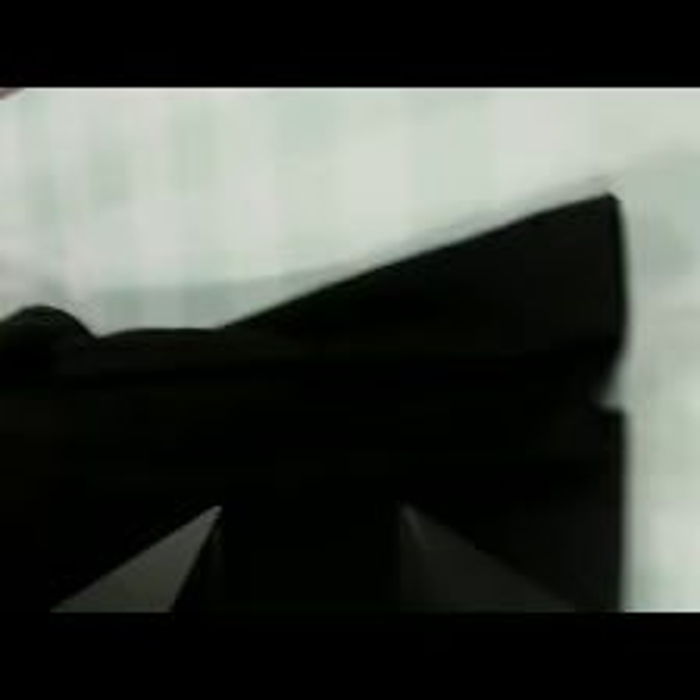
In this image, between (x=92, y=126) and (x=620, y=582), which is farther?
(x=92, y=126)

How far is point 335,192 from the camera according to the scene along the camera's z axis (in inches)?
13.91

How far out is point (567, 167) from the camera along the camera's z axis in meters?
0.28

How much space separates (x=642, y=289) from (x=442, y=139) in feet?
0.35

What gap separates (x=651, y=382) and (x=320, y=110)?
19.8cm

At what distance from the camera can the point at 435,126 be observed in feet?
1.03

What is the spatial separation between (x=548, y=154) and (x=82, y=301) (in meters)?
0.33

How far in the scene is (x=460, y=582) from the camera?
145 millimetres

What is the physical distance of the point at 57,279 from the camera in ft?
1.68

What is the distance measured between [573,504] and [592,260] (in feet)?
0.34

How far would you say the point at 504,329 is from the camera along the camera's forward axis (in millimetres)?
306

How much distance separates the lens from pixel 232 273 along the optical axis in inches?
15.97

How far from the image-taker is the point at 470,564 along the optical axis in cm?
15.4

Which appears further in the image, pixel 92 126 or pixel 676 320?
pixel 92 126

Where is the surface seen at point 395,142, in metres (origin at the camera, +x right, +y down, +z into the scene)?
(0.042, -0.113, 0.327)

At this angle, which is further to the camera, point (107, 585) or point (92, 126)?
point (92, 126)

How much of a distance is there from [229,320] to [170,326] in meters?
0.05

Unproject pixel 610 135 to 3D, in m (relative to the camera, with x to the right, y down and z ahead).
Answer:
(0.116, -0.096, 0.271)

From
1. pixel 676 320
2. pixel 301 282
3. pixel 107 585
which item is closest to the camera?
pixel 107 585

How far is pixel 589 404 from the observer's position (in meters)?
0.29

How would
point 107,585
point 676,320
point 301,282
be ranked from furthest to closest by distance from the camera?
point 301,282 → point 676,320 → point 107,585

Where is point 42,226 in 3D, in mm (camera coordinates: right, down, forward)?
(-187, -116, 512)

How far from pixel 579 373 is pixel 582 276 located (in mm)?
40
